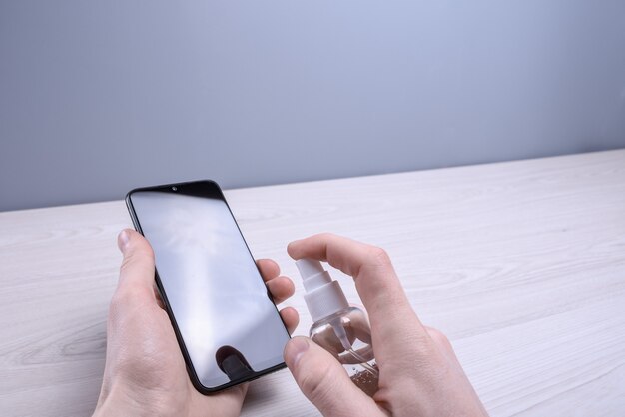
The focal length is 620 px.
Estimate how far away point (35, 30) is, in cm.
55.0
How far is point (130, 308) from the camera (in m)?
0.360
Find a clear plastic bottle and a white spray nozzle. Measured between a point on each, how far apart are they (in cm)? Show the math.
Clear plastic bottle: pixel (338, 325), depth ≈ 39.2 cm
White spray nozzle: pixel (320, 290), depth ≈ 38.3 cm
Gap across the image ≈ 2.6 cm
Depth gap = 39.2 − 38.3 = 0.9 cm
Distance = √(gap across the image² + depth gap²) = √(2.6² + 0.9²) = 2.8 cm
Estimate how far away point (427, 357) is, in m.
0.349
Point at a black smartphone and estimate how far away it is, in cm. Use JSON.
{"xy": [210, 285], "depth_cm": 43.3}
